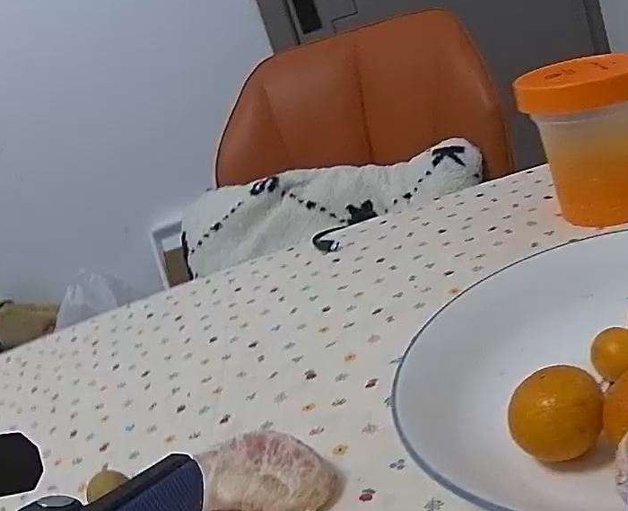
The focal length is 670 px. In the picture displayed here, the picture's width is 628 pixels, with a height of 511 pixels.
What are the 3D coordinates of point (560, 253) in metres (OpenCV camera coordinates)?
(0.125, -0.002, 0.327)

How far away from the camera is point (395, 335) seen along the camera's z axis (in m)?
0.388

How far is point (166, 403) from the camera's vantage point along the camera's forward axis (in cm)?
41.4

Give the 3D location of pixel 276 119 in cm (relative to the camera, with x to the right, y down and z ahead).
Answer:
(-6.1, -21.3, 104.6)

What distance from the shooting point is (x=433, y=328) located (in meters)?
0.304

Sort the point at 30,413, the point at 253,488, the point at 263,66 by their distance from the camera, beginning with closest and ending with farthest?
the point at 253,488 < the point at 30,413 < the point at 263,66

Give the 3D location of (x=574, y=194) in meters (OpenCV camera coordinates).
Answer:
(0.175, -0.043, 0.430)

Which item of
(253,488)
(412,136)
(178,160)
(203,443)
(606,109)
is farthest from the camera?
(178,160)

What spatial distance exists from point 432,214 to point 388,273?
0.107 m

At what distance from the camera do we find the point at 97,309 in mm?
1652

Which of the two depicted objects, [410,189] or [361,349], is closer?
[361,349]

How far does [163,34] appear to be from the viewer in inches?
65.73

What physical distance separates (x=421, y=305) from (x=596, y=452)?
0.610 ft

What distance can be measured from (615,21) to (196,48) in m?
1.090

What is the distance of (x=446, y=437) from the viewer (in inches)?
9.86

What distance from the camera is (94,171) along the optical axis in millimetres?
1786

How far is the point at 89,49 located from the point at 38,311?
71.9cm

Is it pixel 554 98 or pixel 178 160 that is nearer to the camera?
pixel 554 98

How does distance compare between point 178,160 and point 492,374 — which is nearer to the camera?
point 492,374

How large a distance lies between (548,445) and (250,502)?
0.435ft

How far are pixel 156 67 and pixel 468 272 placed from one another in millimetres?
1463

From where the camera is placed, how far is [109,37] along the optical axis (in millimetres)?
1671

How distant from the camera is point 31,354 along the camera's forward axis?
0.608 meters
